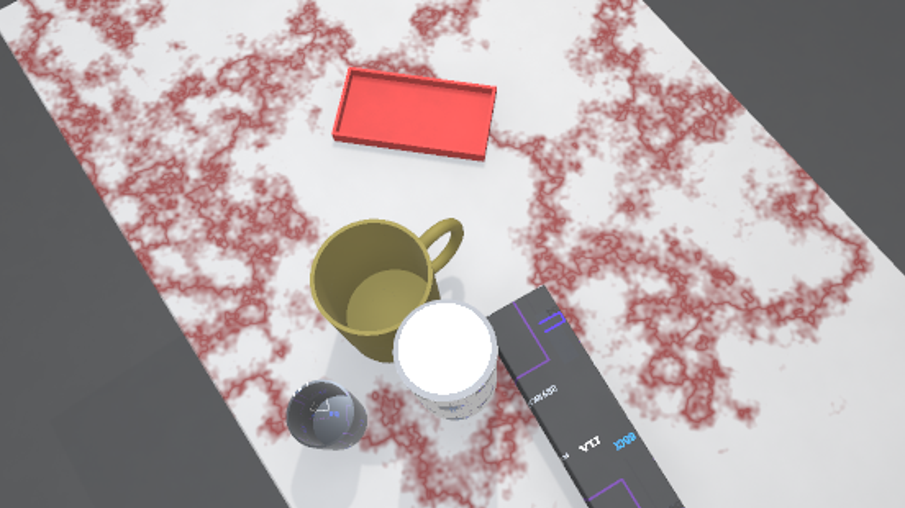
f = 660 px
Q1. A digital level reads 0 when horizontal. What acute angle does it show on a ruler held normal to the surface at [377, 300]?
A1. about 90 degrees

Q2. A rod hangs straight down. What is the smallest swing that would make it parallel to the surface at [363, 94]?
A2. about 90 degrees

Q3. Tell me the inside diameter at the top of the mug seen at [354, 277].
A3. about 7.7 cm

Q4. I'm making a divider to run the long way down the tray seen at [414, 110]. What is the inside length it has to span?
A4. about 13.0 cm

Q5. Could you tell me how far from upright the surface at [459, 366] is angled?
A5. about 90 degrees

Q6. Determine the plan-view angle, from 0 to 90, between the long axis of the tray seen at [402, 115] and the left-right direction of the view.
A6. about 10 degrees

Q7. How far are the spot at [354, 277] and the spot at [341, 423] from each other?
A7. about 11.6 cm

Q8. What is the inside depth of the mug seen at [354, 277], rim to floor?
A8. about 10.0 cm

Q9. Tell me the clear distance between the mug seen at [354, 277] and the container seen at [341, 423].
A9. about 3.1 cm

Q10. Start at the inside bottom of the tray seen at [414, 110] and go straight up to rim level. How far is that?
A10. about 0.9 cm

